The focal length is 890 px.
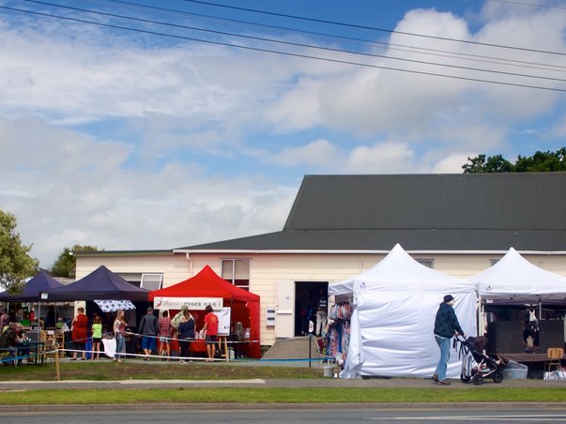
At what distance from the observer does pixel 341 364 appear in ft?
73.9

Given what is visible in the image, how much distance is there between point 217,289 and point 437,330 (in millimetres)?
10924

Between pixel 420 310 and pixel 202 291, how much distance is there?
9.22 meters

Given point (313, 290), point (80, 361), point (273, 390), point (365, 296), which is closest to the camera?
point (273, 390)

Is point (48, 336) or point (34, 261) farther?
point (48, 336)

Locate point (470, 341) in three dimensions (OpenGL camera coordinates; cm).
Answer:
(428, -297, -2009)

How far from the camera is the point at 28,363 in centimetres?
2707

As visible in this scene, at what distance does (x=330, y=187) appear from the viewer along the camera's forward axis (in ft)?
133

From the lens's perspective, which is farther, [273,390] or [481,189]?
[481,189]

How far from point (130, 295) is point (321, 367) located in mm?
8138

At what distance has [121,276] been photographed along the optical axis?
36.5 metres

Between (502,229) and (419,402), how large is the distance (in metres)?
20.5

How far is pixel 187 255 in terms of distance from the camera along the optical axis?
116 feet

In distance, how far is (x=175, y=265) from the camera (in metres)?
35.8

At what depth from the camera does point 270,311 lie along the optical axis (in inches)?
1344

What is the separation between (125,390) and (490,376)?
8.34 meters

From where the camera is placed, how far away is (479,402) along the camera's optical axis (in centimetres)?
1675

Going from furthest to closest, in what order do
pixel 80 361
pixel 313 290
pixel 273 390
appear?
pixel 313 290 → pixel 80 361 → pixel 273 390

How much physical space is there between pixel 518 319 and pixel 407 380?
10440mm

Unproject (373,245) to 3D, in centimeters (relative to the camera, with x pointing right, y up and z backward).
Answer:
(350, -129, -3429)

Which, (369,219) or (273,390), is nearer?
(273,390)

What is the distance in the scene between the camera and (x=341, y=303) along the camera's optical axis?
24.0m

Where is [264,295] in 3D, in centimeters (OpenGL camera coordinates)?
(-71, -320, -3437)
